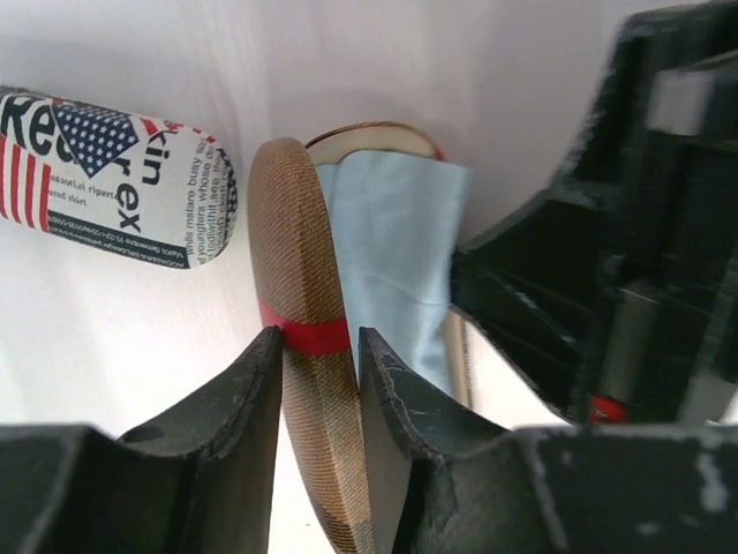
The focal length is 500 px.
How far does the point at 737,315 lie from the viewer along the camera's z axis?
9.8 centimetres

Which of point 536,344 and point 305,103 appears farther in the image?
point 305,103

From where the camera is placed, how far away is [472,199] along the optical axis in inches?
7.81

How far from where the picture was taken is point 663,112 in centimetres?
9.5

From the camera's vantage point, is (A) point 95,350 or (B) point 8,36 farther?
(A) point 95,350

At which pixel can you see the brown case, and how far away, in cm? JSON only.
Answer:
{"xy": [295, 231], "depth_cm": 13.8}

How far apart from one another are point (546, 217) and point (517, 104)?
0.064m

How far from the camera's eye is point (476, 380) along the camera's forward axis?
0.220 metres

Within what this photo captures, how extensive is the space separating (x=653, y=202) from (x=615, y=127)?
0.020m

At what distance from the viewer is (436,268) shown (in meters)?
0.183

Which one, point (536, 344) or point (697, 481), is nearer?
point (697, 481)

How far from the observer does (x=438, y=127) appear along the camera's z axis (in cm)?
19.4

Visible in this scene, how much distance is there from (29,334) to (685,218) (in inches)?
12.31

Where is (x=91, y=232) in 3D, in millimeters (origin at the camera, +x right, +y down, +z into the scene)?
(-120, -19, 205)

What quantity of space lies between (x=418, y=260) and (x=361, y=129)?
0.173ft

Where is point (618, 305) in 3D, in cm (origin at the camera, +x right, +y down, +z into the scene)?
(5.4, 0.6, 11.3)

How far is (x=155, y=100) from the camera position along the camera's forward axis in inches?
8.46

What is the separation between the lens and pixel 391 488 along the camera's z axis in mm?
76
